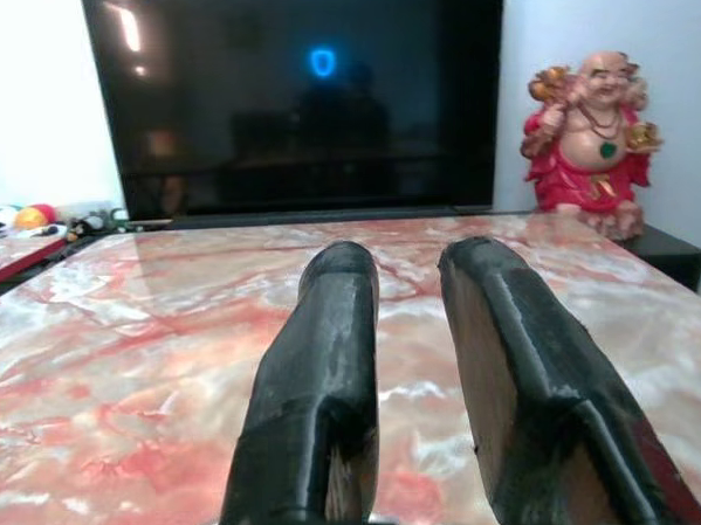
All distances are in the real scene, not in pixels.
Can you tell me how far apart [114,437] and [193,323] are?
0.189 m

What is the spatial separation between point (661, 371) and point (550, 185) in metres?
0.933

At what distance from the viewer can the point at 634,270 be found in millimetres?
595

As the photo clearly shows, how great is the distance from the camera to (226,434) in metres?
0.348

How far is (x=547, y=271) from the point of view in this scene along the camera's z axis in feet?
2.006

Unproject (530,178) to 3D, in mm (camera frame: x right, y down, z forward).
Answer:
(477, -224, 1240)

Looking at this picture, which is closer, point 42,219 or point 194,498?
point 194,498

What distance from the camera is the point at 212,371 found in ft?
1.414

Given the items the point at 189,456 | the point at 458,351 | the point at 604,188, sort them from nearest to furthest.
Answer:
the point at 458,351
the point at 189,456
the point at 604,188

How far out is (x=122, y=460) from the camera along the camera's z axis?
0.328 metres

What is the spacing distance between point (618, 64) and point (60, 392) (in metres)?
1.319

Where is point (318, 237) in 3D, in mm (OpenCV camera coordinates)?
(-57, -43, 828)

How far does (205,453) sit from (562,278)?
460 millimetres

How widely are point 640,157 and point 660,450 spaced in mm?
1362

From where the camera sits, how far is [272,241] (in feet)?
2.723

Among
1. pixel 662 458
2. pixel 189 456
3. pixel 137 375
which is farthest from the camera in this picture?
pixel 137 375

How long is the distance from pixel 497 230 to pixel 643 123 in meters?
0.666

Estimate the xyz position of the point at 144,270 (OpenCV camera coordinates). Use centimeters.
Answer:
(-32.1, 1.3, 71.5)

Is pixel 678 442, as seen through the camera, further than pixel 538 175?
No

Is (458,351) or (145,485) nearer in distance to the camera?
(458,351)

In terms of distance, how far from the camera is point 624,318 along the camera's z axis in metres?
0.480

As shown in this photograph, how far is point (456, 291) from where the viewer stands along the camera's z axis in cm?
9.3

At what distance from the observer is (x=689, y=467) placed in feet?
0.965
